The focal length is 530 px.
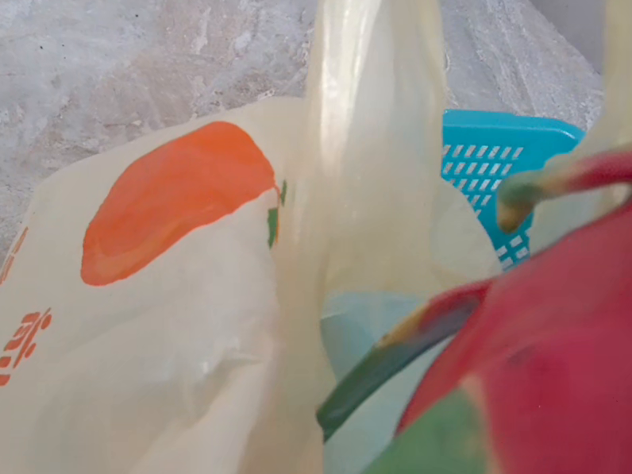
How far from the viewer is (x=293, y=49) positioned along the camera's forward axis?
56.4 cm

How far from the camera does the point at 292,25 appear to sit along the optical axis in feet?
1.922

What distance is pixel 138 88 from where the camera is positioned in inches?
17.73

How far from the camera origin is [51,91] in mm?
407

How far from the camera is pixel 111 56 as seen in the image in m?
0.457

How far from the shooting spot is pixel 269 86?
51.8cm
